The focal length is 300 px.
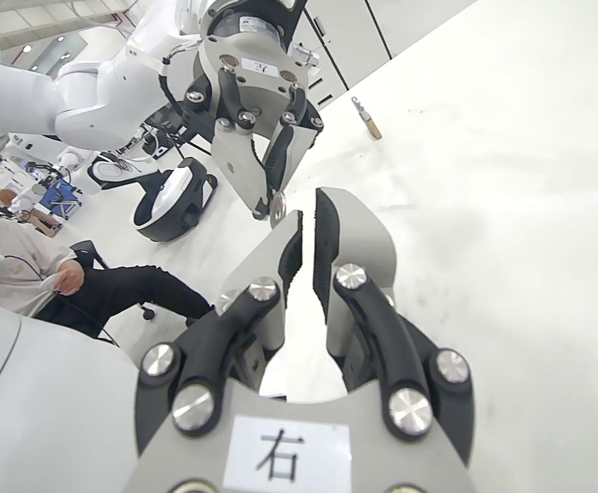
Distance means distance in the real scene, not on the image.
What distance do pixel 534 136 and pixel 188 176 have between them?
239.0 centimetres

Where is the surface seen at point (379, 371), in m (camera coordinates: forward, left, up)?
(0.070, -0.019, -0.028)

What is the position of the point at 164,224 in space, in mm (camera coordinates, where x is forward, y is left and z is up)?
(2257, 1032, 180)

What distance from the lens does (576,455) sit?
0.483ft

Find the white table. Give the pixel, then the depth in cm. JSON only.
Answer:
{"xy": [510, 143], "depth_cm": 27.0}

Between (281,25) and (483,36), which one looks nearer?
(281,25)

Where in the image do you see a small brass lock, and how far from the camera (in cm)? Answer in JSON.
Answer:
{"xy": [370, 124], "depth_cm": 40.0}

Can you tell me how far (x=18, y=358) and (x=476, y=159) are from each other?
0.489 metres

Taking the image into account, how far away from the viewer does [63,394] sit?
0.292 metres

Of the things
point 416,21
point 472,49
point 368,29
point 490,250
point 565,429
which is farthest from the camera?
point 416,21

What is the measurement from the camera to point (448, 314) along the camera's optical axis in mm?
222

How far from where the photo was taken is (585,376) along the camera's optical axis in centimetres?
16.1

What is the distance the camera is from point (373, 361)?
75 millimetres

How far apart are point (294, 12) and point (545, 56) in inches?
12.38

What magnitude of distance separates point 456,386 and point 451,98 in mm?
399

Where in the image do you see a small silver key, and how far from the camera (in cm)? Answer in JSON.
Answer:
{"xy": [279, 205], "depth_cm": 14.7}

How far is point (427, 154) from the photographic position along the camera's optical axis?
329 mm

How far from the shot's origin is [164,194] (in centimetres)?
230.1

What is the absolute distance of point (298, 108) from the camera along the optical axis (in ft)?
0.555

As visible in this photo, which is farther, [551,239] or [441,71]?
[441,71]
